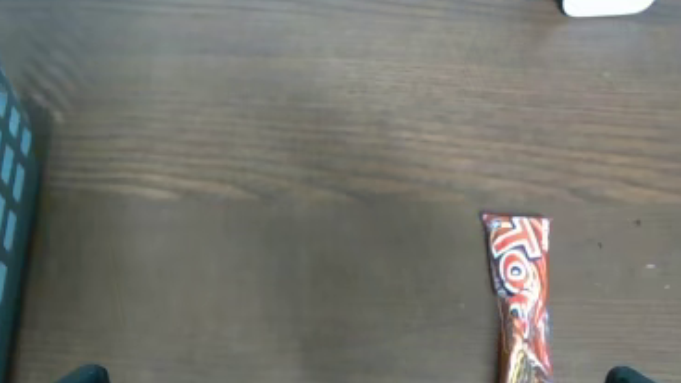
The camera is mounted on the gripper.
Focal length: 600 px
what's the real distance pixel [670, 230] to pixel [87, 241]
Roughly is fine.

0.44 m

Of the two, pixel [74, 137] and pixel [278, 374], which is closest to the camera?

pixel [278, 374]

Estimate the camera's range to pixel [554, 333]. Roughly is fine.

0.41 m

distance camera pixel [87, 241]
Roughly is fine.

0.45 m

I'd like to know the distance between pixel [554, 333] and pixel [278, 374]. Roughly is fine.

0.19 m

